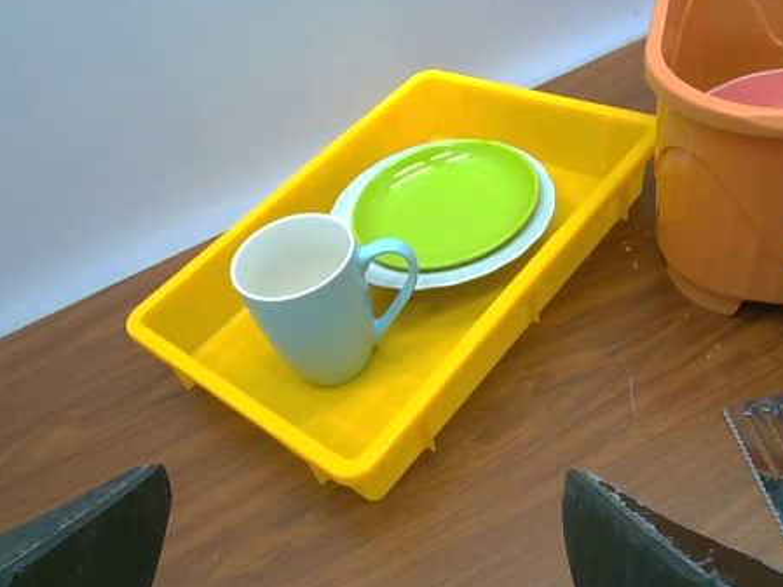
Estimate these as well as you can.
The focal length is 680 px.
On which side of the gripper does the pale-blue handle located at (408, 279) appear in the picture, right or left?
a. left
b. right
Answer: b
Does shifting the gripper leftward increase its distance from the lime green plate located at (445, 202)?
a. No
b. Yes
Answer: b
